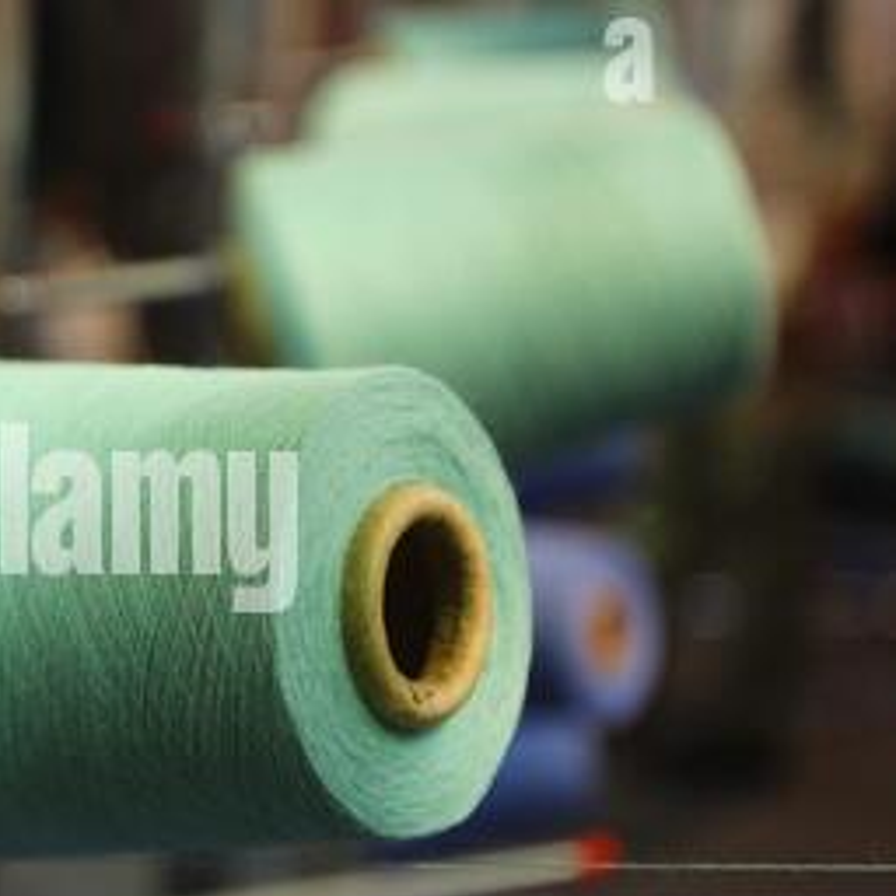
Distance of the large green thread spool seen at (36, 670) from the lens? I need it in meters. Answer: 0.672 m
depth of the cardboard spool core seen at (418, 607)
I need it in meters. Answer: 0.689 m
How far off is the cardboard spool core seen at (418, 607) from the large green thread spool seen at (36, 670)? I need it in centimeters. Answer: 7.1 cm
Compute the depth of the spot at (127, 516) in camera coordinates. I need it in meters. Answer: 0.670 m
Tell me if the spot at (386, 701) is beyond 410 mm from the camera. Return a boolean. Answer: True
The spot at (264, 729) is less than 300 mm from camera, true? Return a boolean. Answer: False
